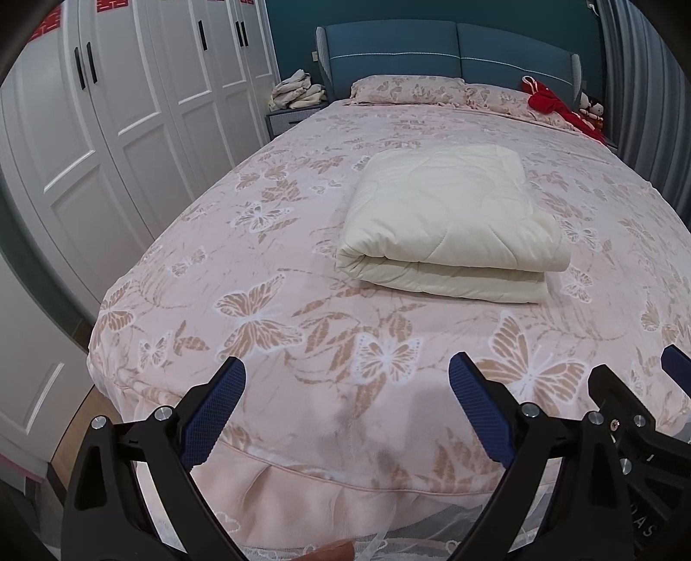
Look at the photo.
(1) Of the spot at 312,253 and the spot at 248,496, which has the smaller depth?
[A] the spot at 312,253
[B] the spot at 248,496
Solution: B
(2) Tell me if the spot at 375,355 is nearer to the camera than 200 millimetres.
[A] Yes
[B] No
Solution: B
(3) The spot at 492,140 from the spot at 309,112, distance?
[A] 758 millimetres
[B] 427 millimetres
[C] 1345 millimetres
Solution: C
